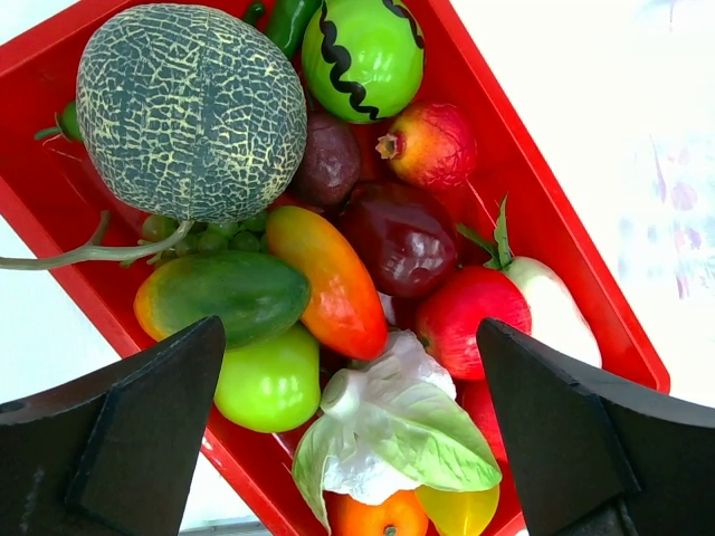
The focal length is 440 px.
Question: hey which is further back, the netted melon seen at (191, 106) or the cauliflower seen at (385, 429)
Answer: The cauliflower

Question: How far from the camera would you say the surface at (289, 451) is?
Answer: About 33.5 cm

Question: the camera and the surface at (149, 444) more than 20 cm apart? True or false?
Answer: False

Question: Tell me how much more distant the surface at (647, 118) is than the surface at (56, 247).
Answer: About 16.0 cm

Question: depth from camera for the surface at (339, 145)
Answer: About 28.9 cm

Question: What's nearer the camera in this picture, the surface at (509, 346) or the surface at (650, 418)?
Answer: The surface at (650, 418)

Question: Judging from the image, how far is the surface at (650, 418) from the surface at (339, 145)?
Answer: About 25.4 cm

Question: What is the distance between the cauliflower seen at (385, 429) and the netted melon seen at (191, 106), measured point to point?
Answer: About 20.0 cm

